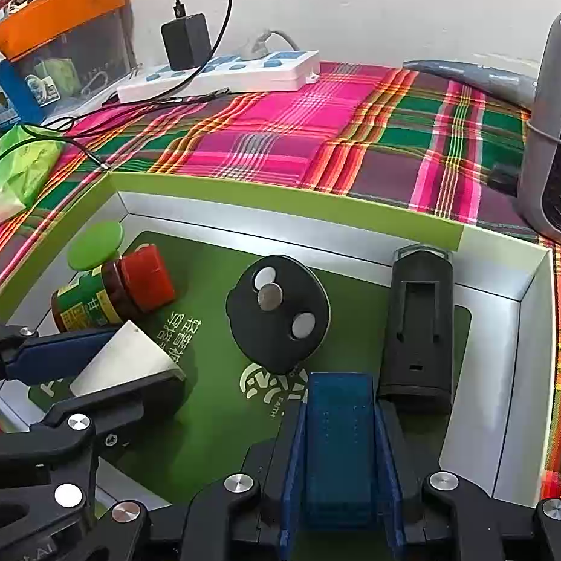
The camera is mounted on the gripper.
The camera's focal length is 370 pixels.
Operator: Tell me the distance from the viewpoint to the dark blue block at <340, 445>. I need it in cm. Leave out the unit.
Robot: 10.8
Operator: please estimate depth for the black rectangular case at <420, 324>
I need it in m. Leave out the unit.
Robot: 0.126
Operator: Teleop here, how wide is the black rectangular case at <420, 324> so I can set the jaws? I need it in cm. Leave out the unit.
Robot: 2.4
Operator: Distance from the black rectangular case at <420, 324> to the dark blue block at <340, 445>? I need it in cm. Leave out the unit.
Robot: 4.9
